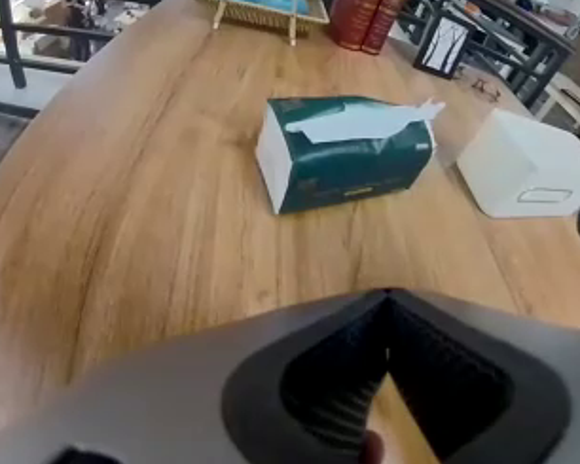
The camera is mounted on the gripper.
**Compute the depth of the holder @ [527, 167] in camera coordinates.**
I'd say 9.7 inches.

**Check: the pack @ [347, 152] nearer than 12 inches to camera? (yes/no)**
Yes.

**I want the one farther from the camera, the surface at [404, 249] or the surface at [577, 21].**
The surface at [577, 21], by depth.

**Need the farther of the surface at [199, 55] and the surface at [325, 197] from the camera.**
My answer is the surface at [199, 55].

**The surface at [304, 74] — depth?**
Approximately 16.5 inches.

**Please give distance of the pack @ [347, 152] from the holder @ [527, 167].**
It's about 8.8 inches.

**How far back from the lens is the surface at [516, 127]?**
Somewhere near 10.9 inches.

